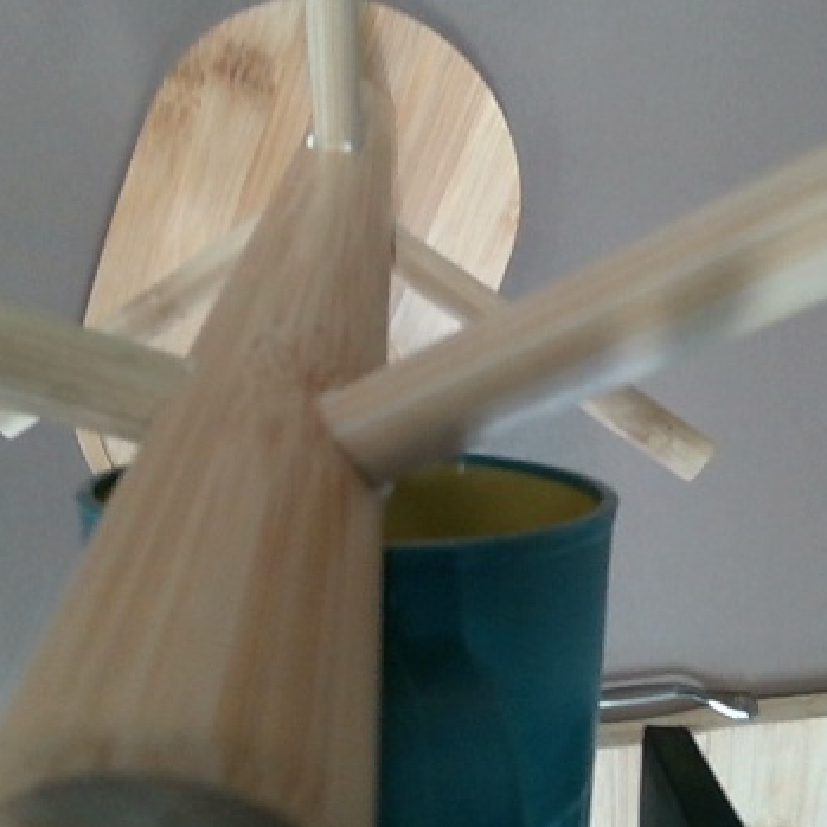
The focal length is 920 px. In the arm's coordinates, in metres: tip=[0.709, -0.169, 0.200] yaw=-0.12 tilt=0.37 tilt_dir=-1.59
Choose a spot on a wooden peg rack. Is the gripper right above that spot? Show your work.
Wooden peg rack: at (254, 444)
Spot straight below the gripper: (375, 358)
Gap right in the picture ≈ -0.004 m
Gap up in the picture ≈ 0.094 m (measured parallel to the ground, though from here the point appears below the landing spot)
Picture right, in the arm's axes = (cos(yaw), sin(yaw)) = (cos(-0.12), sin(-0.12)) = (0.993, -0.120)
Picture up, in the arm's axes = (-sin(yaw), cos(yaw)) = (0.120, 0.993)
Move = gap right × picture right + gap up × picture up = -0.004 × (0.993, -0.120) + 0.094 × (0.120, 0.993) = (0.007, 0.094) m
Goal = tip + move = (0.709, -0.169) + (0.007, 0.094) = (0.716, -0.075) m
Length of the move = √(0.007² + 0.094²) = 0.094 m
Lined up (within 0.02 m)? 0.094 ≥ 0.02, so no
